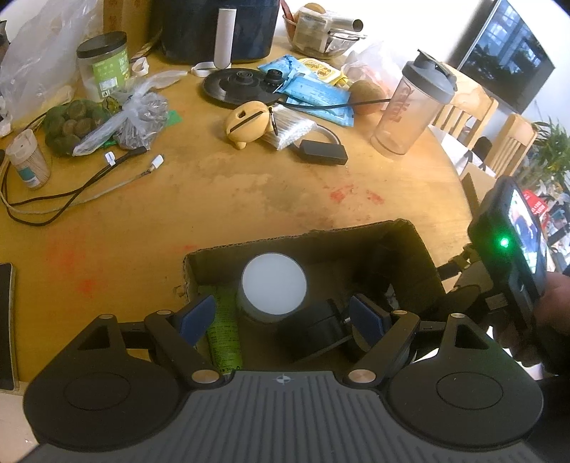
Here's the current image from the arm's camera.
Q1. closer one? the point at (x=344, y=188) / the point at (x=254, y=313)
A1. Should be the point at (x=254, y=313).

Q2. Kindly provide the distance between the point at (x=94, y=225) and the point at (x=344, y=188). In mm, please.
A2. They're about 316mm apart.

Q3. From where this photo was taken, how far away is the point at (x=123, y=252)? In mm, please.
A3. About 245mm from the camera.

